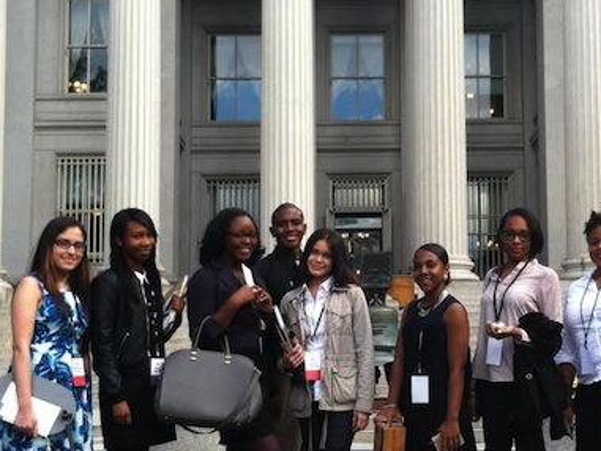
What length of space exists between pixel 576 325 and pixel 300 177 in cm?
1895

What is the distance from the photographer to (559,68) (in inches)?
1149

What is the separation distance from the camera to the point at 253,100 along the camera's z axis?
107 ft

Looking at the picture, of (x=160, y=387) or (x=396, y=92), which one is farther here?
(x=396, y=92)

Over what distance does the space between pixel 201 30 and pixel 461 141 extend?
9.97 m

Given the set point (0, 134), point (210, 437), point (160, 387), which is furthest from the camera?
point (0, 134)

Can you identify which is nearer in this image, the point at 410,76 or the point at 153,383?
the point at 153,383

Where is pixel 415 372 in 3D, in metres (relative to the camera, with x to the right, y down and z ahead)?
(0.65, 0.83, 6.74)

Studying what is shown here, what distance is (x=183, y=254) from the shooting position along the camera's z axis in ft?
103

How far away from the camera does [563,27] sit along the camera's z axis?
28.7m

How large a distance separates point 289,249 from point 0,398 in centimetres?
201

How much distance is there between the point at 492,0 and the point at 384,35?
309cm

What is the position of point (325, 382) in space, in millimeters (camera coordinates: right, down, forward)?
(142, 878, 6754)

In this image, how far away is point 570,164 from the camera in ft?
84.7

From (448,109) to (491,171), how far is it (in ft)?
22.5

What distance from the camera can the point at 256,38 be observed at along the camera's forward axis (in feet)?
108

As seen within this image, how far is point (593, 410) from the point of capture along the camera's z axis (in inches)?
259

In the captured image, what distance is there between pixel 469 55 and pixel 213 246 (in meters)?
26.7

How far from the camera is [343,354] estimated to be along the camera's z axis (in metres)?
6.81

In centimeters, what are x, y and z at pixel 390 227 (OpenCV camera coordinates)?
(239, 6, 3195)

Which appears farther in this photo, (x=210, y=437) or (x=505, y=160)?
(x=505, y=160)

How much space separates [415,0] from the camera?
87.1 ft

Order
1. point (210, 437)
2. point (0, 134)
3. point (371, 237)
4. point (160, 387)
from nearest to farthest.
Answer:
point (160, 387) < point (210, 437) < point (0, 134) < point (371, 237)
